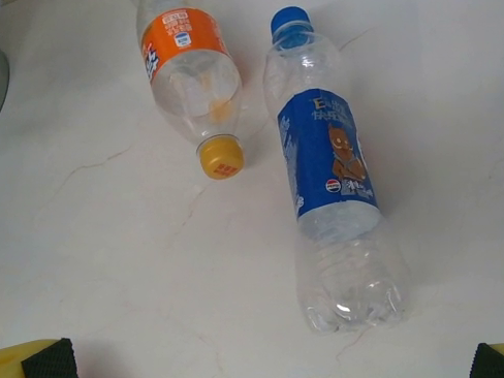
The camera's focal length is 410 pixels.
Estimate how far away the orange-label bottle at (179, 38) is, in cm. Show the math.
Physical size ~ 6.2 cm
Opposite edges: (142, 52), (217, 26)
Size in pixels = sqrt((217 - 142)**2 + (52 - 26)**2) = 79 px
Distance from the camera = focal length * physical size / size in pixels = 410 * 6.2 / 79 = 32.2 cm
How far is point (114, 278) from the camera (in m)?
0.340
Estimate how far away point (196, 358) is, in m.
0.287
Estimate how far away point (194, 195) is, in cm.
33.3
